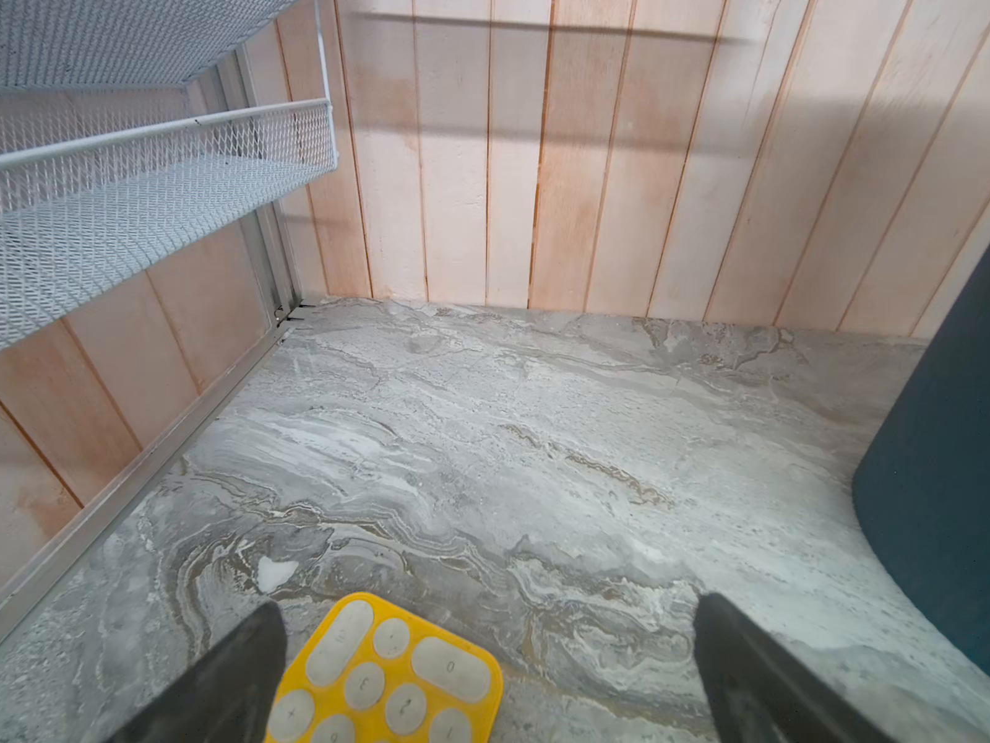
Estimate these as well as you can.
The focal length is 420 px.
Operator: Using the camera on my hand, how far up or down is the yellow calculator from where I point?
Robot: down by 9.3 cm
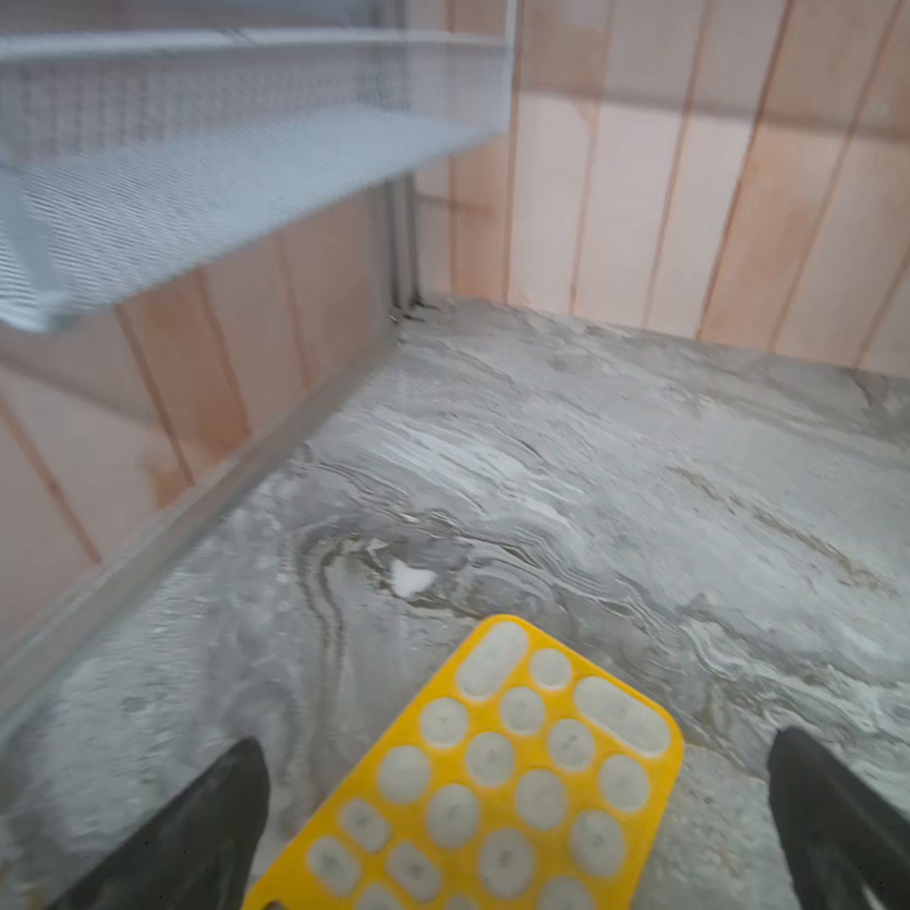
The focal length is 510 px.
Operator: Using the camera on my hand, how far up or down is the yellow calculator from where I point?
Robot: down by 6.9 cm
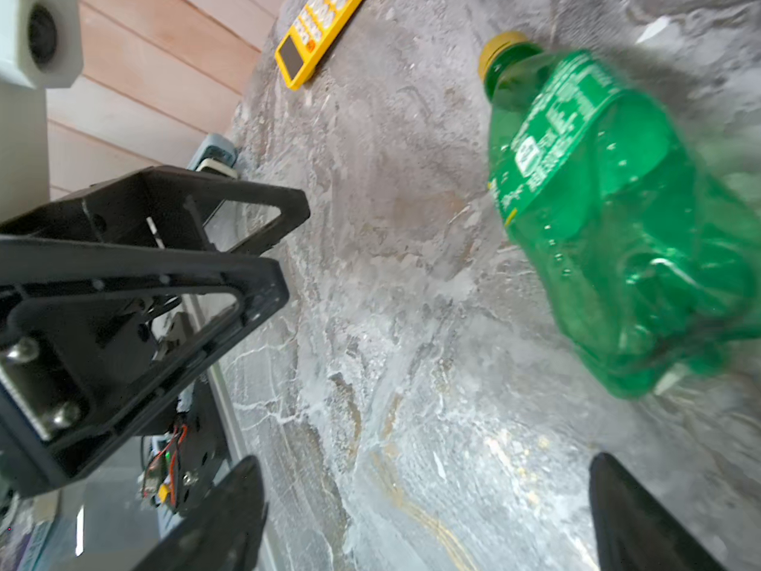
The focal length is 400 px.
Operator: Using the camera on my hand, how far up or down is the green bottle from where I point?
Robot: up by 3.4 cm
